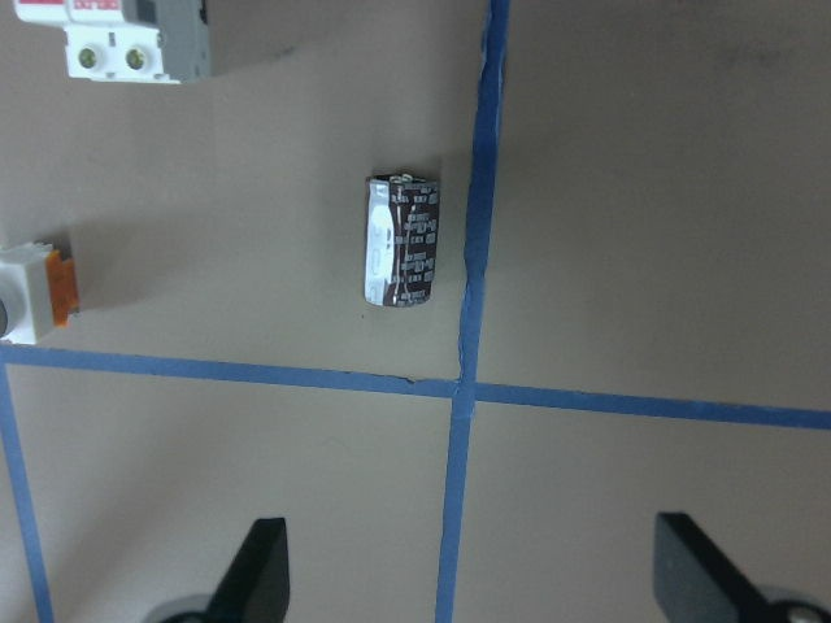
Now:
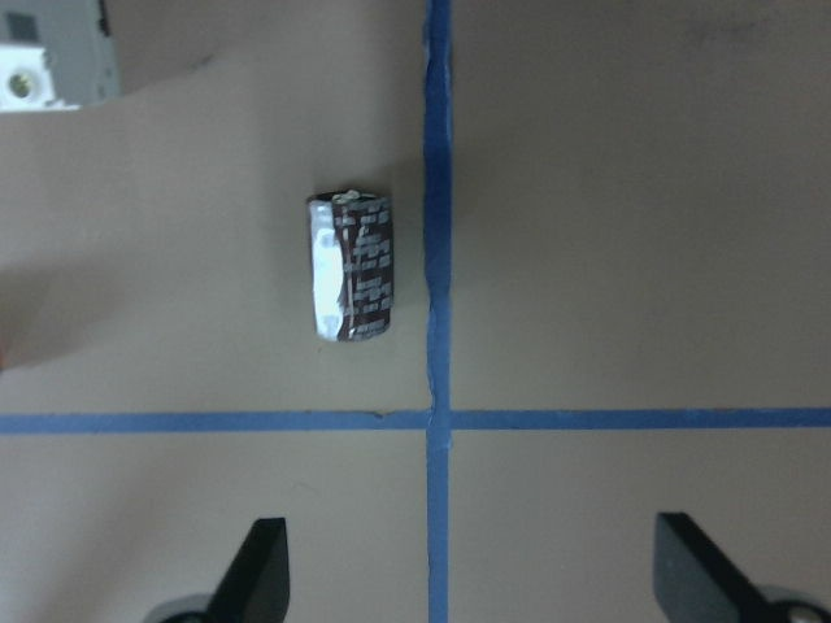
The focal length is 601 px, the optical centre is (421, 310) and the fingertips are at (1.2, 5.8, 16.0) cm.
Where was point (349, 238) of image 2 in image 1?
[401, 214]
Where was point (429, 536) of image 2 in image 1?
[445, 500]
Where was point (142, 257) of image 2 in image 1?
[213, 219]
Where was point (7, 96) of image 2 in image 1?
[124, 67]
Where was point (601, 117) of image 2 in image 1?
[636, 126]
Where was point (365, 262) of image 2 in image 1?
[414, 237]
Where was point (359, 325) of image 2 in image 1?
[402, 292]
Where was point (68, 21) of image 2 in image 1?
[177, 8]
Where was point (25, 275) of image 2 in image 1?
[108, 228]
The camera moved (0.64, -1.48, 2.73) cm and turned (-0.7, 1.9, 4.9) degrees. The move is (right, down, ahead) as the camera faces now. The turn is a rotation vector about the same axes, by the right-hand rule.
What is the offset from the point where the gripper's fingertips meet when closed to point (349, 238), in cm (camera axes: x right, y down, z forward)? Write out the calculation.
In image 1: (401, 214)
Lens distortion: small
With the camera's turn undone = (401, 214) rotated by (0.7, -1.9, -4.9) degrees = (373, 209)
Shift in y = 209 - 238 = -29 px
Pixels from centre = 209 - 310 = -101 px
Depth = (focal length * move down - pixels from centre * move ahead) / shift = (601 * (-1.48) - (-101) * 2.73) / (-29) = (-889.48 - (-275.73)) / (-29) = -613.75 / (-29) = 21.2 cm
Right of the camera = (x - centre x) * depth / focal length = (349 - 421) * 21.2 / 601 = -2.5 cm
Down from the camera = (y - centre y) * depth / focal length = (238 - 310) * 21.2 / 601 = -2.5 cm
Offset = (right, down, depth) - fingertips = (-2.5, -2.5, 21.2) - (1.2, 5.8, 16.0) = (-3.7, -8.3, 5.2) cm
Would closing now pinch that exact spot? no
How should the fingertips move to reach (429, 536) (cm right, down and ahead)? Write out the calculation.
In image 1: (445, 500)
Lens distortion: small
With the camera's turn undone = (445, 500) rotated by (0.7, -1.9, -4.9) degrees = (441, 490)
Shift in y = 490 - 536 = -46 px
Pixels from centre = 490 - 310 = 180 px
Depth = (focal length * move down - pixels from centre * move ahead) / shift = (601 * (-1.48) - 180 * 2.73) / (-46) = (-889.48 - 491.4) / (-46) = -1380.88 / (-46) = 30.0 cm
Right of the camera = (x - centre x) * depth / focal length = (429 - 421) * 30.0 / 601 = 0.4 cm
Down from the camera = (y - centre y) * depth / focal length = (536 - 310) * 30.0 / 601 = 11.3 cm
Offset = (right, down, depth) - fingertips = (0.4, 11.3, 30.0) - (1.2, 5.8, 16.0) = (-0.8, 5.5, 14.0) cm
Would closing now pinch that exact spot? no
